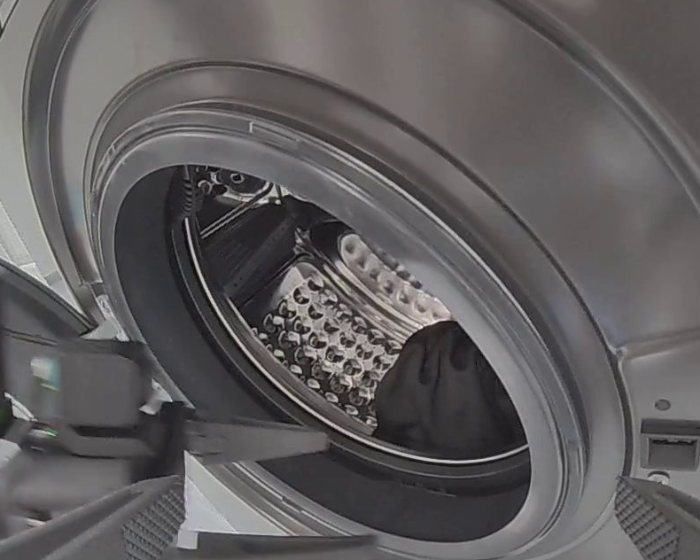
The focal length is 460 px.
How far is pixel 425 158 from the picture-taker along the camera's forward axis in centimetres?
13.1

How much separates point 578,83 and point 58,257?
0.384 meters

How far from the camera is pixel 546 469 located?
6.93 inches

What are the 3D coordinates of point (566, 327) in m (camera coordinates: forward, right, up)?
(0.137, 0.069, -0.016)

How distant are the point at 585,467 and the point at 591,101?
0.145 meters

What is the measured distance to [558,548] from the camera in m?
0.213

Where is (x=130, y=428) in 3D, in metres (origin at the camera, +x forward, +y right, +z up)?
(0.179, -0.091, -0.062)

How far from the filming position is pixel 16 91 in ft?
0.758

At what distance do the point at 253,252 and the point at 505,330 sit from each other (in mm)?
410

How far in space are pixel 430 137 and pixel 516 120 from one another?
27 mm

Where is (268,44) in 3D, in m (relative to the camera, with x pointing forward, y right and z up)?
(0.137, -0.027, 0.075)

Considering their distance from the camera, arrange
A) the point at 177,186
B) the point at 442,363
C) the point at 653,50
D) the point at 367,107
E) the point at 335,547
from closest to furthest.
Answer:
the point at 653,50, the point at 367,107, the point at 335,547, the point at 177,186, the point at 442,363

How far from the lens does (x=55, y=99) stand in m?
0.227

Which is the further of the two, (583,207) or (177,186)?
(177,186)

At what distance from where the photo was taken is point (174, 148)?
0.603ft

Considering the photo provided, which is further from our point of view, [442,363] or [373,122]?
[442,363]

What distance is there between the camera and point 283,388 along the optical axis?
1.367 feet

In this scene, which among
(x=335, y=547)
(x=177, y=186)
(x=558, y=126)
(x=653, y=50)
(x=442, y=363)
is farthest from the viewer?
(x=442, y=363)

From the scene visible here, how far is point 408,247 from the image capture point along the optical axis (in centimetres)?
14.6

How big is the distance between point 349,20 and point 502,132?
0.172ft

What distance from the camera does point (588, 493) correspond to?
6.89 inches

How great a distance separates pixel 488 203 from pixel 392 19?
5.8 cm

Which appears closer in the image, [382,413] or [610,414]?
[610,414]
